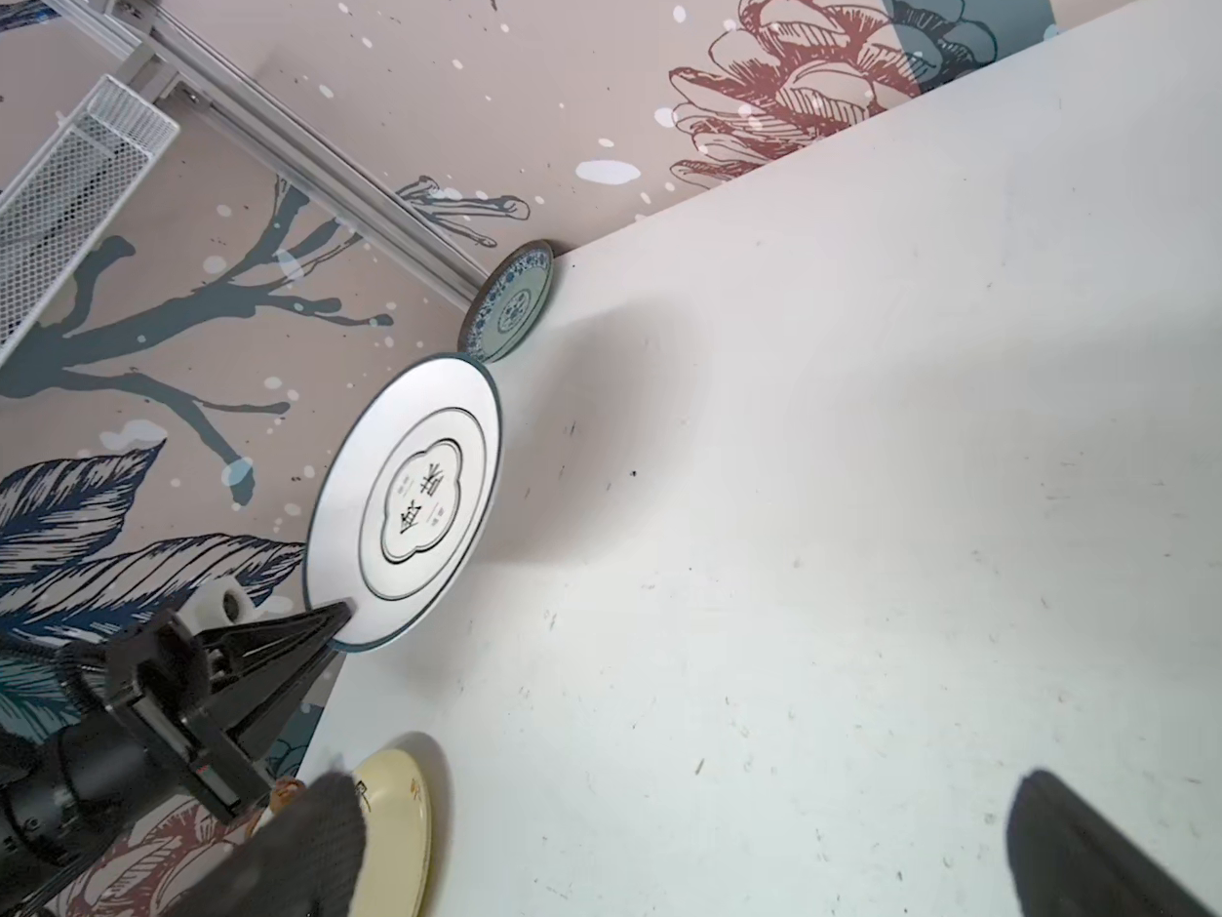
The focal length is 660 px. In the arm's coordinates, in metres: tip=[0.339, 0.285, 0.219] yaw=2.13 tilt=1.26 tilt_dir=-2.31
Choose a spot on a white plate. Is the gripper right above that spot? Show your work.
White plate: at (407, 493)
Spot straight below the gripper: (1067, 914)
Offset right in the picture ≈ -0.282 m
Offset up in the picture ≈ 0.212 m
Picture right, in the arm's axes = (cos(yaw), sin(yaw)) = (cos(2.13), sin(2.13)) = (-0.531, 0.848)
Picture up, in the arm's axes = (-sin(yaw), cos(yaw)) = (-0.848, -0.531)
Move = offset right × picture right + offset up × picture up = -0.282 × (-0.531, 0.848) + 0.212 × (-0.848, -0.531) = (-0.030, -0.352) m
New position = tip + move = (0.339, 0.285) + (-0.030, -0.352) = (0.309, -0.067) m
Distance to move = √((-0.030)² + (-0.352)²) = 0.353 m
Lined up (within 0.02 m)? 0.353 ≥ 0.02, so no
